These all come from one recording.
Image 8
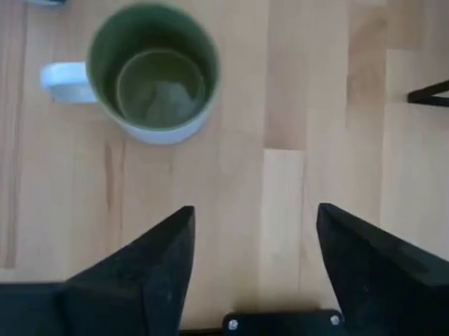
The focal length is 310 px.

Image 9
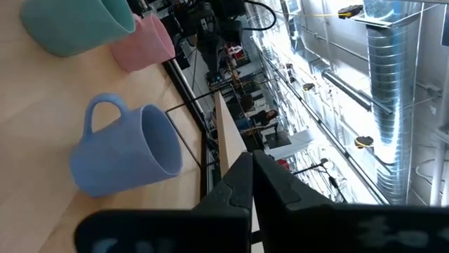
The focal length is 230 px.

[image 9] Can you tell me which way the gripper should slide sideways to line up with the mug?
left
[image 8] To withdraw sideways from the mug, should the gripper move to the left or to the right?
right
